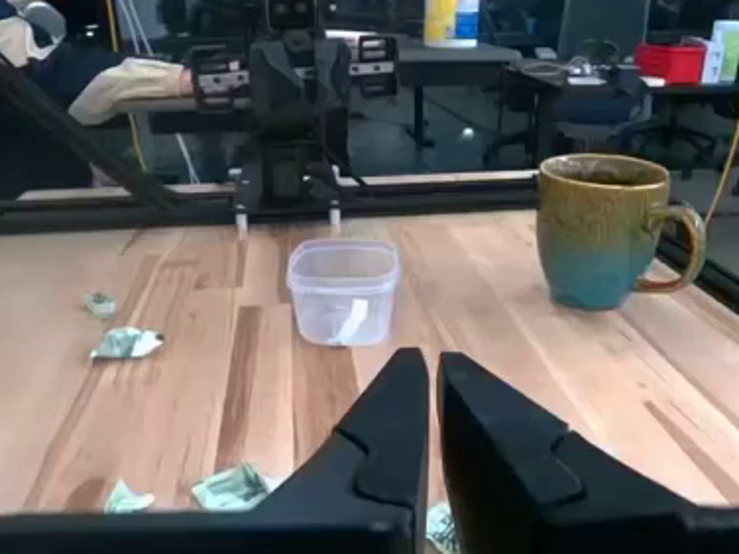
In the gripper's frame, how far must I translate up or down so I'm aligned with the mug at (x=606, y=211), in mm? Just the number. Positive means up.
-73
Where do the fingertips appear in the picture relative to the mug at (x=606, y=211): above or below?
below
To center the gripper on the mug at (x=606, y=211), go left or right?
right
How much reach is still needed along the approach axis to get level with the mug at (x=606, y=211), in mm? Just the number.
363
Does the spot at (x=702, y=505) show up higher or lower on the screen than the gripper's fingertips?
lower
